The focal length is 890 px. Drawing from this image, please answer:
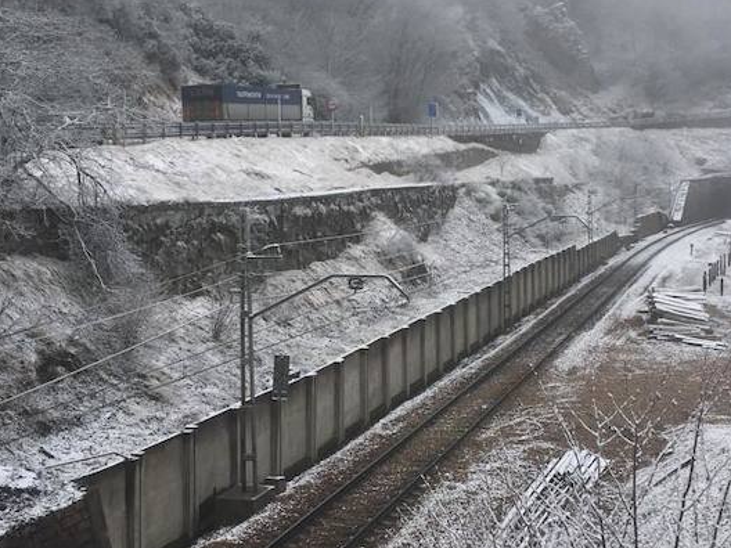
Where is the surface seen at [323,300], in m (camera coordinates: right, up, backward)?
(-1.68, -1.06, -36.45)

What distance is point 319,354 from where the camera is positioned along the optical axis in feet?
105

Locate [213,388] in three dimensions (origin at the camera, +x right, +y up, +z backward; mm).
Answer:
(-4474, -3354, -27178)

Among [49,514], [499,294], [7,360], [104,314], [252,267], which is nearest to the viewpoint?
[49,514]

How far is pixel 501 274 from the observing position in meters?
50.5

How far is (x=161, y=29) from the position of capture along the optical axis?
205ft

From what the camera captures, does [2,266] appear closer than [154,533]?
No

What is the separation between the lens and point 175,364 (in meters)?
26.8

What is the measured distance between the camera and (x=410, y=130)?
2732 inches

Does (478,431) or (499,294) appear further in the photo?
(499,294)

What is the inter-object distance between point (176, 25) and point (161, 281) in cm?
4044

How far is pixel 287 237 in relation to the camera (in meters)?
37.7

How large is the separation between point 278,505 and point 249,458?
130 centimetres

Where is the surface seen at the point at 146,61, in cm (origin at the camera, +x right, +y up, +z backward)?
(-1438, 1398, -5874)

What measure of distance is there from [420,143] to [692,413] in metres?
44.6

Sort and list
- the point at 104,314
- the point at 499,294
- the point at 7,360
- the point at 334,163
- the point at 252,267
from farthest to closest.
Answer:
the point at 334,163 > the point at 499,294 > the point at 252,267 > the point at 104,314 > the point at 7,360

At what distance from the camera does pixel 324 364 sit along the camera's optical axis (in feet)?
94.5

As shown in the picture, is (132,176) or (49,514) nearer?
(49,514)

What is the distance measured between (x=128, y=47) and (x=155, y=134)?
57.9ft

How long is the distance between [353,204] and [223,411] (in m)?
23.7

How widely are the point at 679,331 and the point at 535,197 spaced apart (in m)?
34.6

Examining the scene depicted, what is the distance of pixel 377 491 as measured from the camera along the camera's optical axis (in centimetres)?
2128

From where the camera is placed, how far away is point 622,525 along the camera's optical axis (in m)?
9.39
